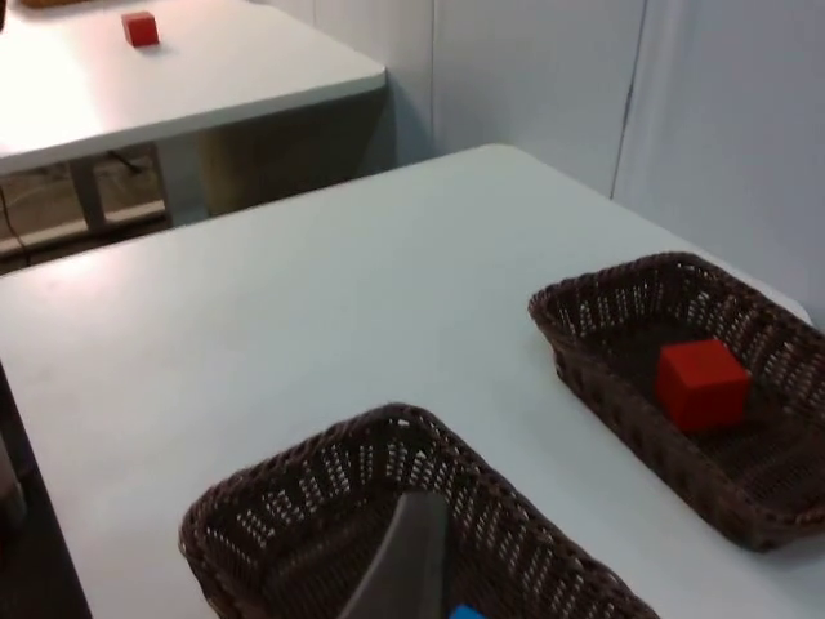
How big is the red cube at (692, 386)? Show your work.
Physical span ≈ 7.1 cm
Endpoints: (656, 392), (749, 378)
Span in pixels = √((749 − 656)² + (392 − 378)²) = 94 px
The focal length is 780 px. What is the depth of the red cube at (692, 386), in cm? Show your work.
Depth = focal length × physical span / span in pixels = 780 × 7.1 / 94 = 58.9 cm
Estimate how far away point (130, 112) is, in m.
1.21
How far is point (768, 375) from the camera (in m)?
0.66
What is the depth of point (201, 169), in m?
1.34
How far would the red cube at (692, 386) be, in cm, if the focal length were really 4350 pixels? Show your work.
Depth = focal length × physical span / span in pixels = 4350 × 7.1 / 94 = 328.6 cm
